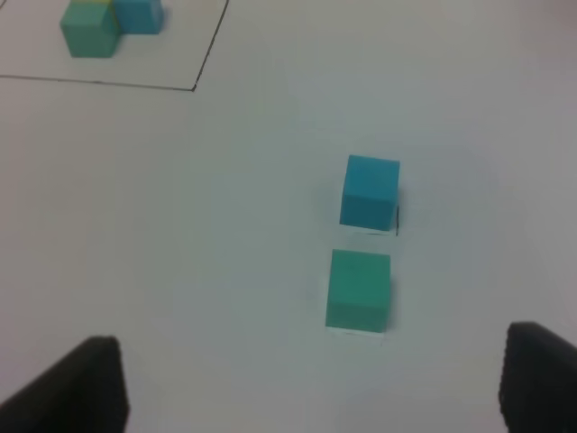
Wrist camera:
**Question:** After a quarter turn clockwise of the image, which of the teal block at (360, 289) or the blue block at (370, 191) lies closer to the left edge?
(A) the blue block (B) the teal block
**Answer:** B

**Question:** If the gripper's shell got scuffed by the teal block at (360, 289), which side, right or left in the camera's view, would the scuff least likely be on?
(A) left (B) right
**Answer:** A

